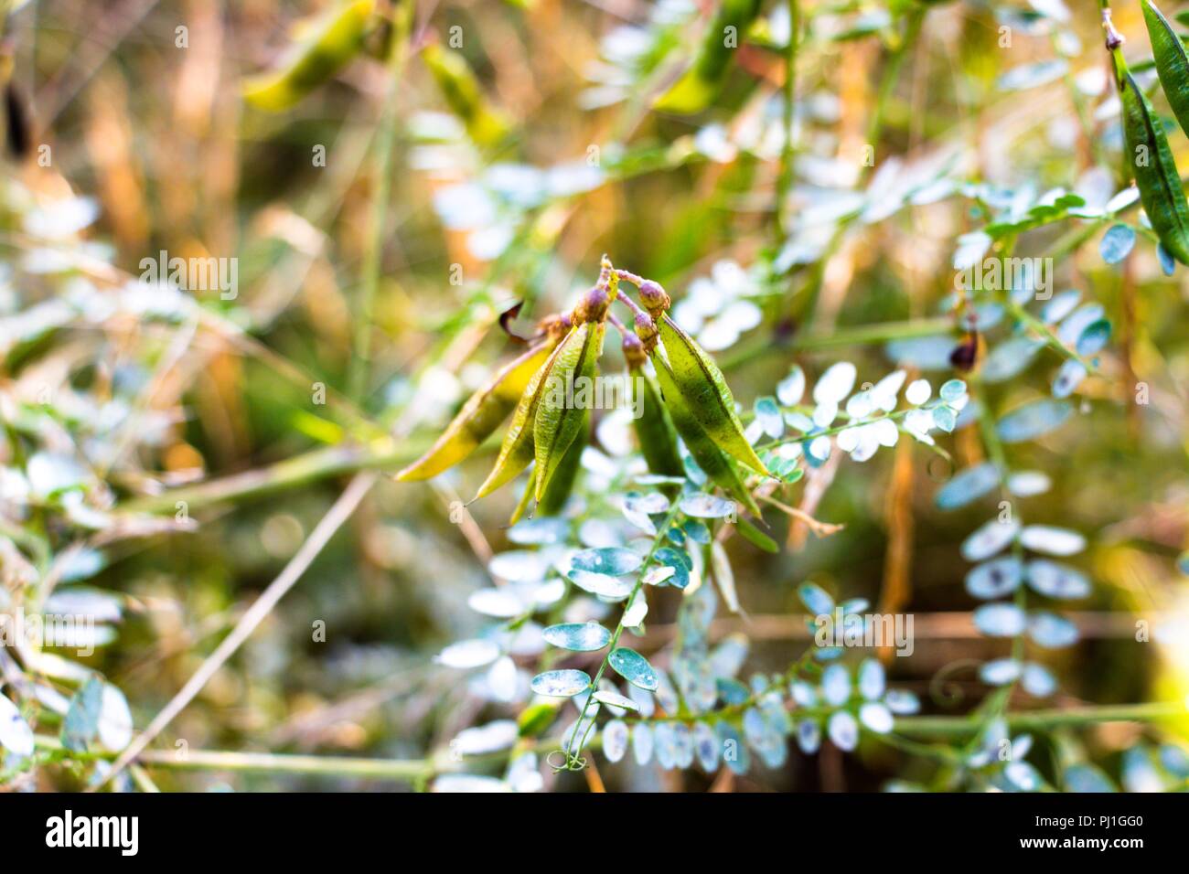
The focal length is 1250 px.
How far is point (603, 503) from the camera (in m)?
0.215
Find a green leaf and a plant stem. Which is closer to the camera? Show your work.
Green leaf: pixel (1033, 420), depth ≈ 22.3 cm
Plant stem: pixel (611, 648), depth ≈ 17.7 cm
Depths: 17.7 < 22.3
Closer: plant stem
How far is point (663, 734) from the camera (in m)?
0.194
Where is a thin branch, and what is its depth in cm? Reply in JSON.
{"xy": [251, 616], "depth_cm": 24.2}
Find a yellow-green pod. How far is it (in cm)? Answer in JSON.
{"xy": [566, 399], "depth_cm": 17.2}
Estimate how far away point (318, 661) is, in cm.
32.8
